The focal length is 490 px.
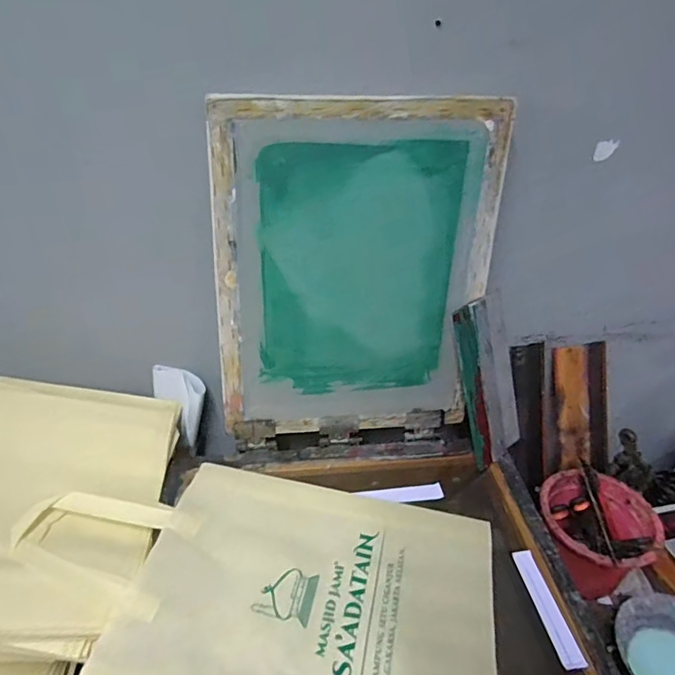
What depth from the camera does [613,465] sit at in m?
0.771

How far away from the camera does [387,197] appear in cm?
61.1

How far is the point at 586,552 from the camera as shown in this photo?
2.082 feet

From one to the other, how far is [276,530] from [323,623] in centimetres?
12.4

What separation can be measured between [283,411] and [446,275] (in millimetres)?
302

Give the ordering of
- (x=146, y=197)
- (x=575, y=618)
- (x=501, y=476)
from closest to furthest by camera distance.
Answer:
(x=575, y=618) < (x=501, y=476) < (x=146, y=197)

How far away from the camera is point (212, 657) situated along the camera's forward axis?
1.620 ft

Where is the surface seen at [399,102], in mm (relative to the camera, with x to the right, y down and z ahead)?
(72, -273, 562)

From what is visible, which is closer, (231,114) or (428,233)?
(231,114)

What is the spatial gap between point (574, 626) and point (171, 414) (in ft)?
1.888

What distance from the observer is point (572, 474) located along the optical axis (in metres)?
0.740

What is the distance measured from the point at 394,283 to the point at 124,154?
463mm

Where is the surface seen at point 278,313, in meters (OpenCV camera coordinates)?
(-0.079, -0.032, 0.646)

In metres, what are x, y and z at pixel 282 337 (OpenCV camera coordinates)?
(-0.075, 0.000, 0.663)

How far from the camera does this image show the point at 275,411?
0.711 meters

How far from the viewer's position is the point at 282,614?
0.534 metres

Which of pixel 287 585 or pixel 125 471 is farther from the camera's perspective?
pixel 125 471

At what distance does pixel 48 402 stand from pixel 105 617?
1.057 ft

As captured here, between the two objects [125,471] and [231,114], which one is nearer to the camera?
[231,114]

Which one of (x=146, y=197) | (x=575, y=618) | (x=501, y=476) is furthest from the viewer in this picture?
(x=146, y=197)

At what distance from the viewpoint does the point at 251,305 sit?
639 mm

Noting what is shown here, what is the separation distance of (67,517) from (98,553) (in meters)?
0.072

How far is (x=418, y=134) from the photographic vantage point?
1.882 feet
